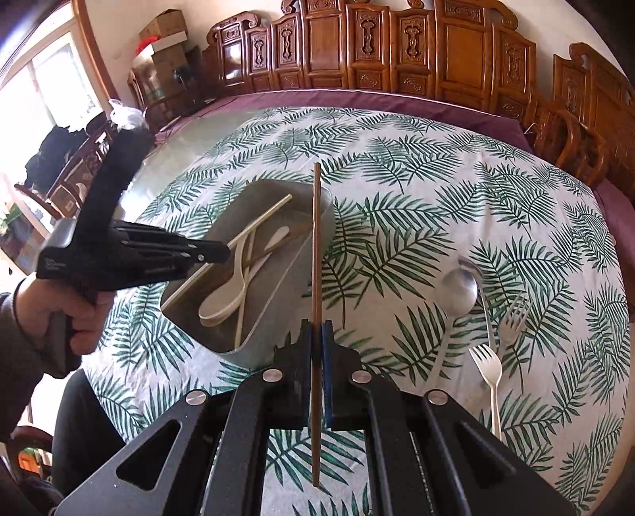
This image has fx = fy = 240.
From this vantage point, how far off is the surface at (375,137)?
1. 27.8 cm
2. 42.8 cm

2

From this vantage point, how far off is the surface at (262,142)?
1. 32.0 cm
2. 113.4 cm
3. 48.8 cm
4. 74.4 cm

3

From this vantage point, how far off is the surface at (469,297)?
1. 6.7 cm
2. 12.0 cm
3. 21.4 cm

3

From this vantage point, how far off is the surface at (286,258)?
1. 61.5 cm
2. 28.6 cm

2

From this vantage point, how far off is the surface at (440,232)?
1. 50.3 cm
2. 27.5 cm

2

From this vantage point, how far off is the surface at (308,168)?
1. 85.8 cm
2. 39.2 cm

2

